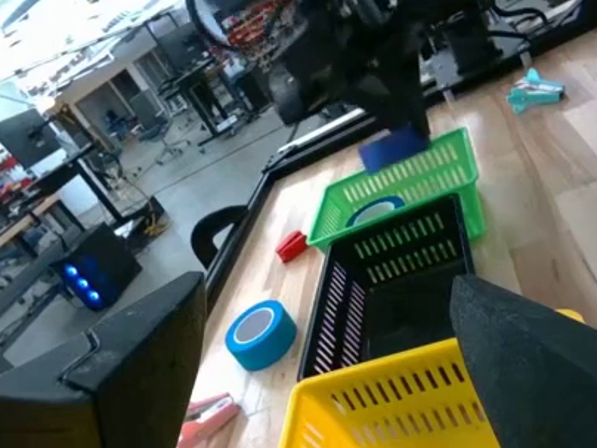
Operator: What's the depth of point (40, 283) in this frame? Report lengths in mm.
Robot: 3619 millimetres
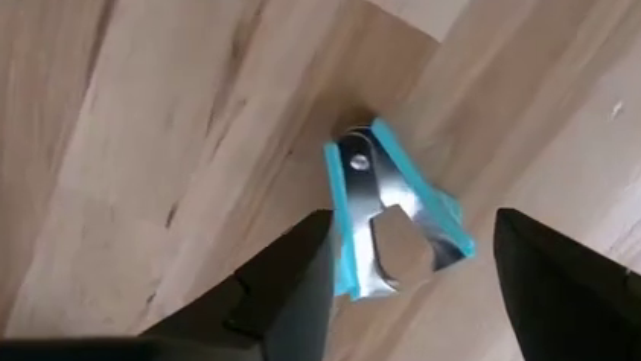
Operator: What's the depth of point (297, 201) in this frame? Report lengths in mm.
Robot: 178 millimetres
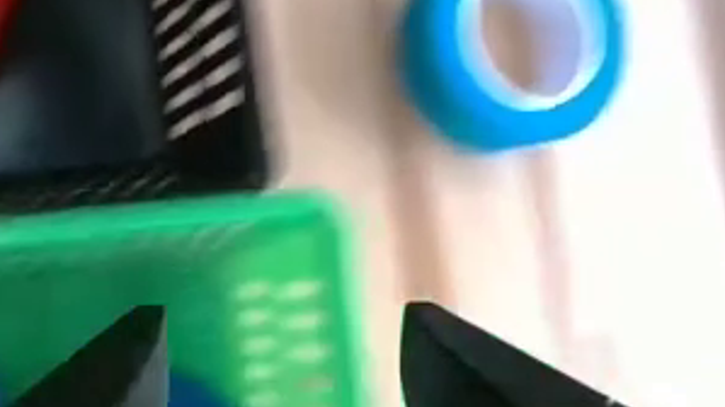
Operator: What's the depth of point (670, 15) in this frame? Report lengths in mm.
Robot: 274 millimetres
